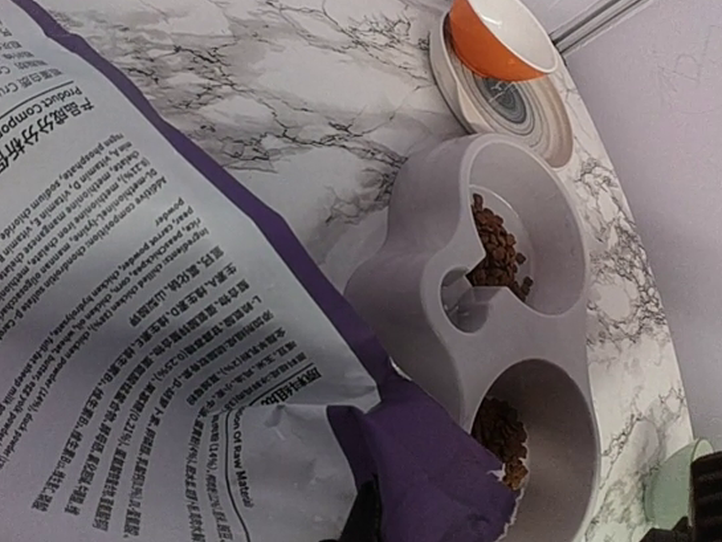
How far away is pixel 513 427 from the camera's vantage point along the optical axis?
0.876ft

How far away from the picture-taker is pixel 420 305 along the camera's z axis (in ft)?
0.68

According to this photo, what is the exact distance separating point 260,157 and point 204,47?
8.5 centimetres

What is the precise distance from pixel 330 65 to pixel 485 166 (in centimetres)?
13.1

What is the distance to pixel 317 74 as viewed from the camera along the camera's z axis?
284 millimetres

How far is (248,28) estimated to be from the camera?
0.867 ft

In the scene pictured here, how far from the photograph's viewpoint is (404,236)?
25.7 cm

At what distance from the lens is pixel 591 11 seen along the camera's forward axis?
534 mm

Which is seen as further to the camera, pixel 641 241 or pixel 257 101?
pixel 641 241

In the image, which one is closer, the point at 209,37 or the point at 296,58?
the point at 209,37

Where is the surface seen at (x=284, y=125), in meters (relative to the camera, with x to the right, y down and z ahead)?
(-0.047, -0.087, 0.257)

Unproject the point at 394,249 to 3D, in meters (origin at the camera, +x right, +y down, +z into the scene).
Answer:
(0.019, -0.012, 0.251)

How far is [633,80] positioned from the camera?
0.53 metres

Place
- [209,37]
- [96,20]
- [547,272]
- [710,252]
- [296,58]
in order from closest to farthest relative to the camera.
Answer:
1. [96,20]
2. [209,37]
3. [296,58]
4. [547,272]
5. [710,252]

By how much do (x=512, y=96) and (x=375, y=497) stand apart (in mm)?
410

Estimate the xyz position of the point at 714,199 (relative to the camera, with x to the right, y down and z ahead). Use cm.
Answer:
(47.4, -9.6, 46.4)

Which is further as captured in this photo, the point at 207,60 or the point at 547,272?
the point at 547,272

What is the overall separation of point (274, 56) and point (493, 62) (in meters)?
0.18

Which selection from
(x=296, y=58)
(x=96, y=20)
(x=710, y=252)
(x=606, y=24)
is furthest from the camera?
(x=606, y=24)

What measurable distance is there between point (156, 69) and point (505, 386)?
0.931ft

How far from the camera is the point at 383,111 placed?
1.006ft

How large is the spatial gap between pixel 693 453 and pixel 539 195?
294mm

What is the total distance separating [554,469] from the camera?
0.26 meters
